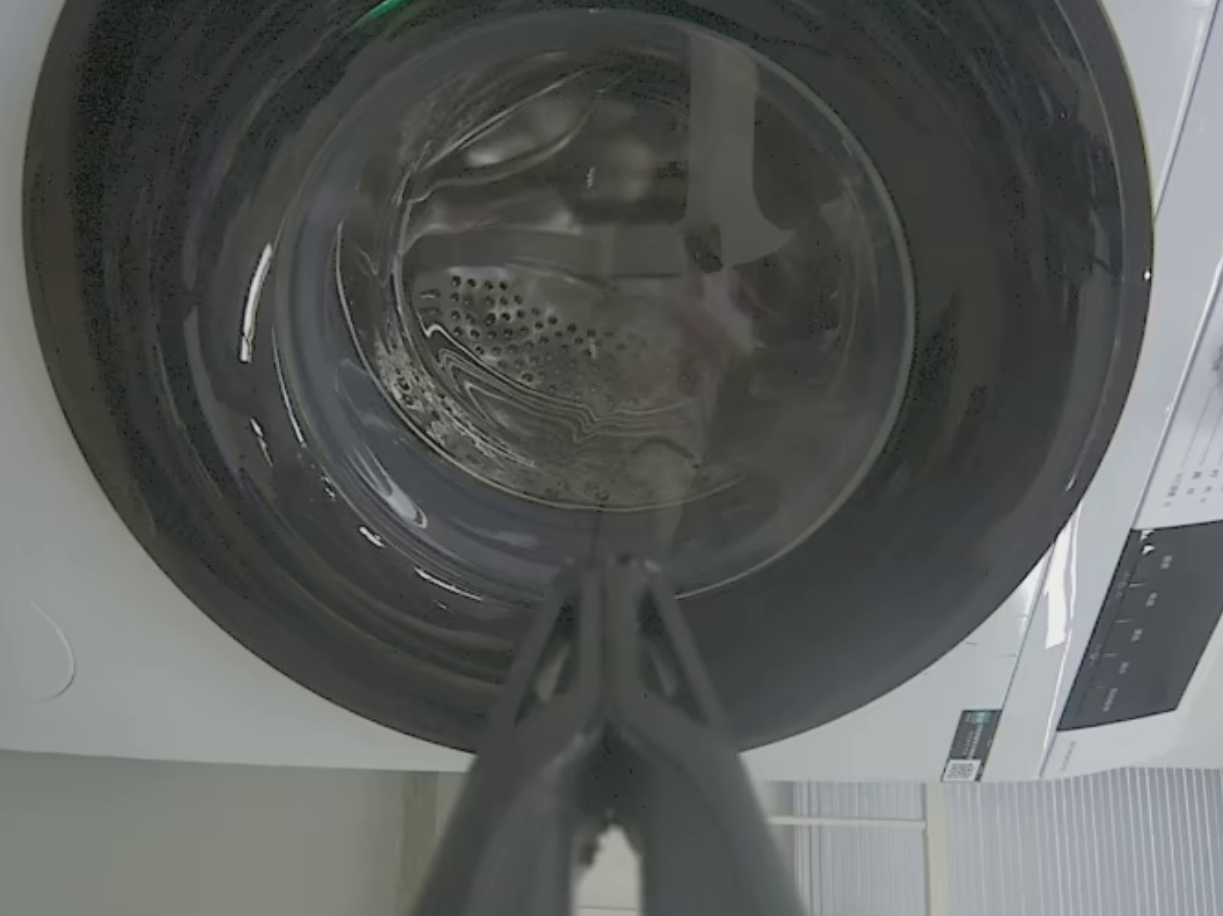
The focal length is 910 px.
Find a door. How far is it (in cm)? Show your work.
Position in the image: (191, 430)
Endpoints: (35, 323), (1144, 323)
Span in the image = 1144 − 35 = 1109 px
Actual span ≈ 49.4 cm
Depth = focal length × actual span / span in the image = 910 × 49.4 / 1109 = 40.5 cm
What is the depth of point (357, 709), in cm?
52.5
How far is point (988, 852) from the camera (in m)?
1.931
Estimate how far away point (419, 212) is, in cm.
45.5
